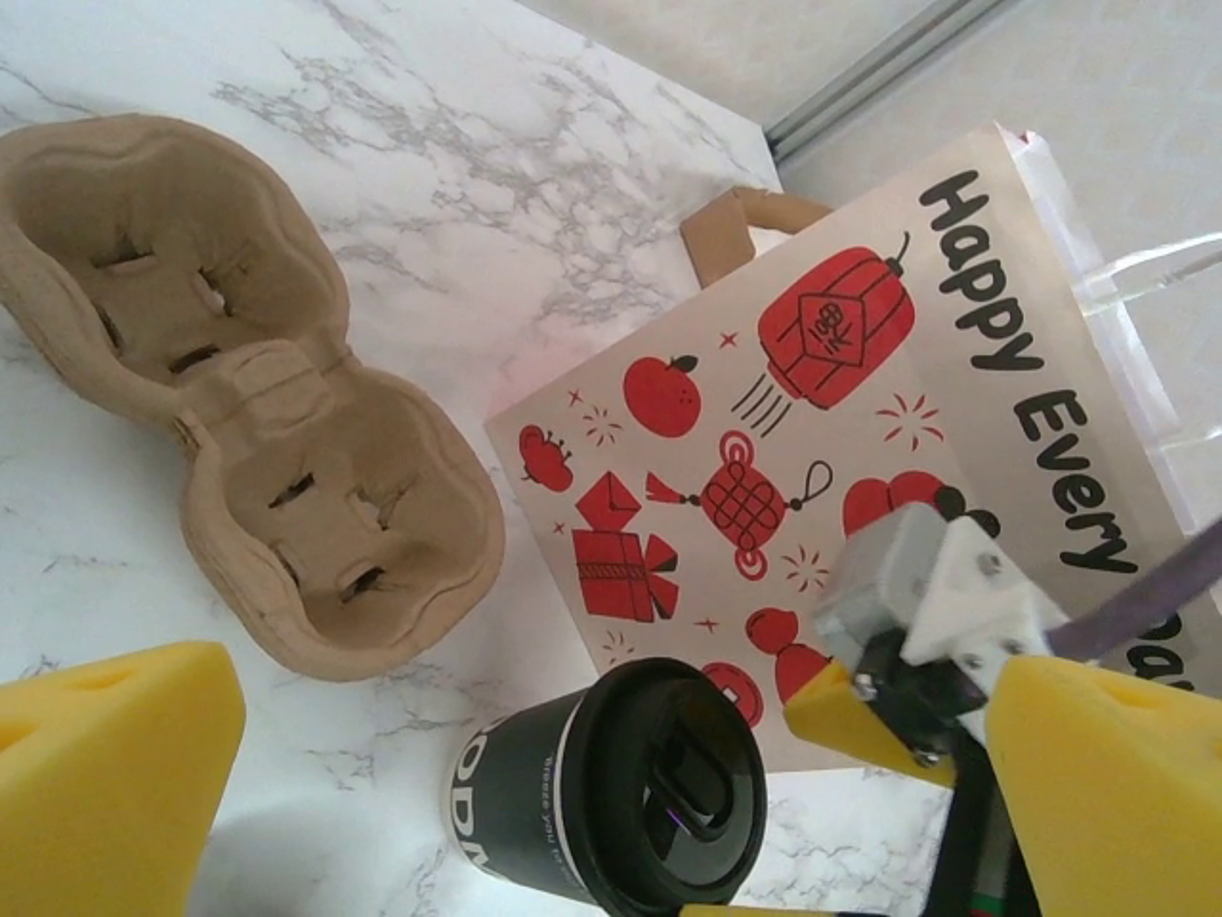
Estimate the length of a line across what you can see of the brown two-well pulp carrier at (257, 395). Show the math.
Physical size ≈ 21.3 cm
Edge pixels: (54, 124), (438, 636)
Size in the image = √((438 - 54)² + (636 - 124)²) = 640 px
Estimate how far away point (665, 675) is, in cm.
25.8
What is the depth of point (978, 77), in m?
0.70
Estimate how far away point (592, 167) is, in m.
0.55
